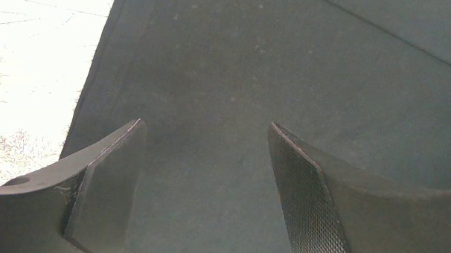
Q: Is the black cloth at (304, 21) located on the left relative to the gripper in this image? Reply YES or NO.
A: NO.
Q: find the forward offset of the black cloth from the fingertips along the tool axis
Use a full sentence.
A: The forward offset of the black cloth from the gripper's fingertips along the tool axis is 0.096 m.
